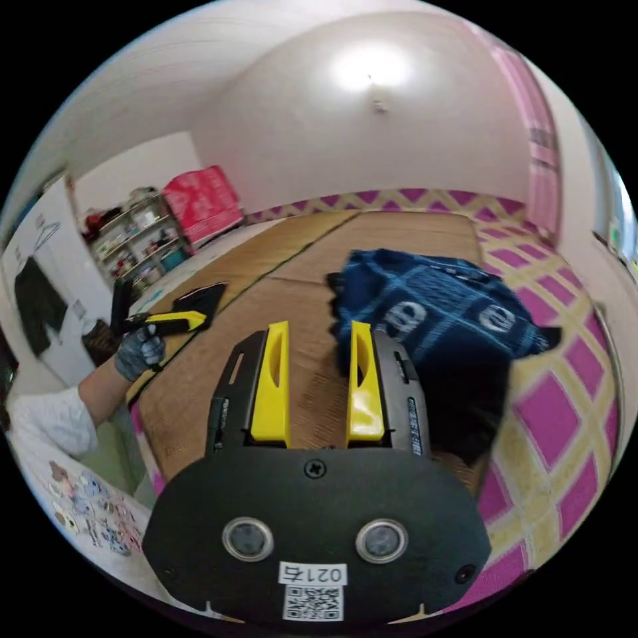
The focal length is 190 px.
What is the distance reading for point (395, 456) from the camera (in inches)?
1.80

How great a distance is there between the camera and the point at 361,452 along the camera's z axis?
48 mm
